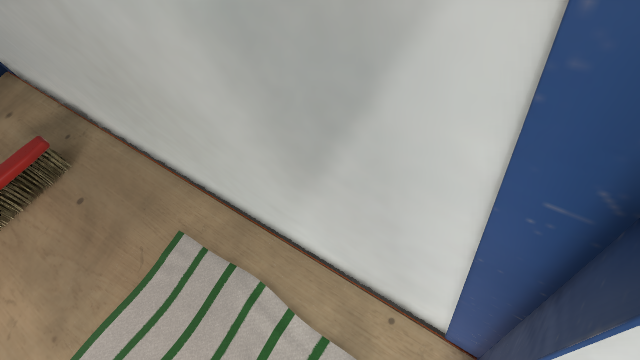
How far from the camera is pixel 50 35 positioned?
358mm

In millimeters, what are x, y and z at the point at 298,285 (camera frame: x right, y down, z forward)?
(-26, 127, 451)

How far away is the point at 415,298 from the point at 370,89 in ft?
0.870

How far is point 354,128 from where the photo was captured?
6.46 inches

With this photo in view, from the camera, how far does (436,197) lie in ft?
0.560

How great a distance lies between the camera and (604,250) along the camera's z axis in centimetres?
12.2

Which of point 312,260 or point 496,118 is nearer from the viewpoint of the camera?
point 496,118

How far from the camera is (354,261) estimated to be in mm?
372

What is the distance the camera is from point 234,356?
1.390 ft

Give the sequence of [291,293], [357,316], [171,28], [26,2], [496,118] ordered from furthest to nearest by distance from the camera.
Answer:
[291,293] > [357,316] > [26,2] > [171,28] > [496,118]

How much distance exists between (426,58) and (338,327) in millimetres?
367

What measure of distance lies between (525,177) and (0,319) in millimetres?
673

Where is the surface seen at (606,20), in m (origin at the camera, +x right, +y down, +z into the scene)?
(0.053, -0.030, 0.070)

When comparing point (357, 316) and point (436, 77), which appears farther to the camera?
point (357, 316)

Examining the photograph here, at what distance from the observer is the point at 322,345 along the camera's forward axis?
16.10 inches

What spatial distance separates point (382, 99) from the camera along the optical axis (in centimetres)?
13.6

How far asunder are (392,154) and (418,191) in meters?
0.026

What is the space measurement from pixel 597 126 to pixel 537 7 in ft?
0.106

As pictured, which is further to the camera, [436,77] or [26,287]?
[26,287]

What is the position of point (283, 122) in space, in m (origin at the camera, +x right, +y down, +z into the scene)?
(-0.020, -0.031, 0.203)

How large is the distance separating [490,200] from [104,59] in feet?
1.039

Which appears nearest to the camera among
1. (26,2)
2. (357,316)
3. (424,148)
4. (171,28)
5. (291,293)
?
(424,148)

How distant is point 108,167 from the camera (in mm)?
627
